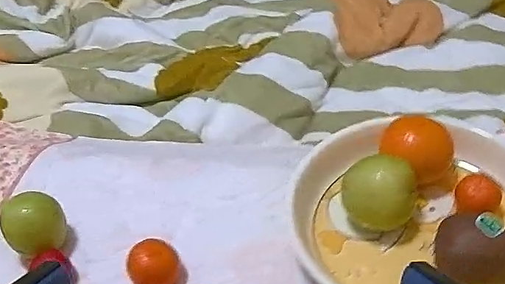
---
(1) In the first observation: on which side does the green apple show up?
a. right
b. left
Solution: a. right
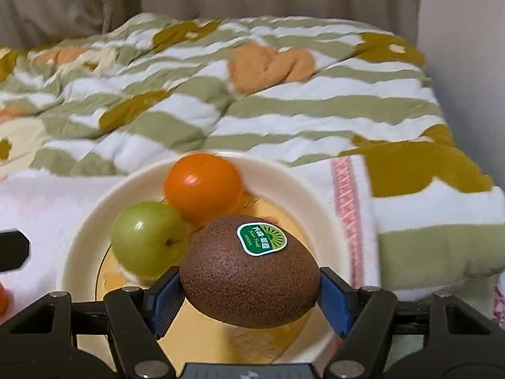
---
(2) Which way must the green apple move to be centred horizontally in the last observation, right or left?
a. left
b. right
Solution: b. right
